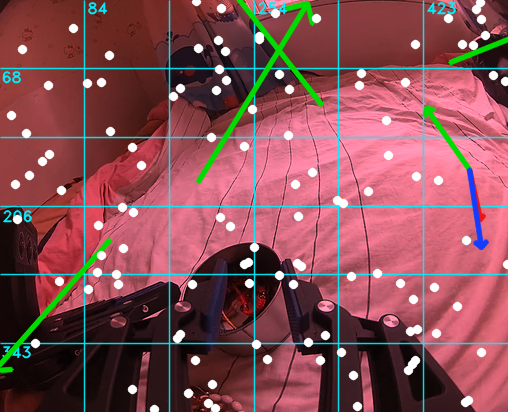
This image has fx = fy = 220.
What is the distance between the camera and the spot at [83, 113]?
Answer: 0.733m
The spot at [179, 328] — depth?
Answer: 0.067m
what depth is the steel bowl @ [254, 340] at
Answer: 0.140m
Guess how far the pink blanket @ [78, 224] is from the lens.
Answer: 0.368m
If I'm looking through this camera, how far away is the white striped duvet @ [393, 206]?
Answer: 0.204m
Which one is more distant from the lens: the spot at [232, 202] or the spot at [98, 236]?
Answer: the spot at [98, 236]
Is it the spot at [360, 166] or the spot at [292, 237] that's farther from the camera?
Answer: the spot at [360, 166]
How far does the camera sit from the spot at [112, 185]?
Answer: 0.530m
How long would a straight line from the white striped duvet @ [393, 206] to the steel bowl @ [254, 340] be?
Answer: 0.196m
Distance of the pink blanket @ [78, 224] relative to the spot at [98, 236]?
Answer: 0.063m
